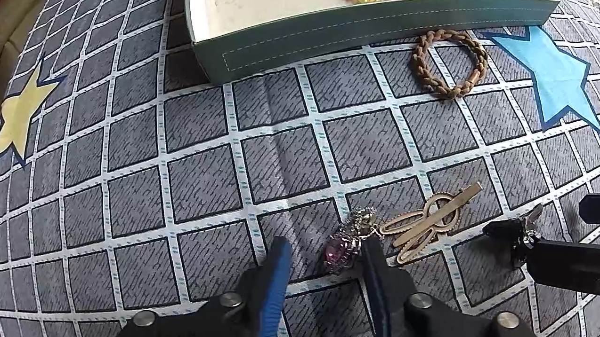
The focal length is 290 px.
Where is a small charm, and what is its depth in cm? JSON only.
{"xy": [342, 247], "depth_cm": 12.4}
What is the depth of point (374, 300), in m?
0.087
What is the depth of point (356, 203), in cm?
13.5
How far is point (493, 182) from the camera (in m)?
0.141
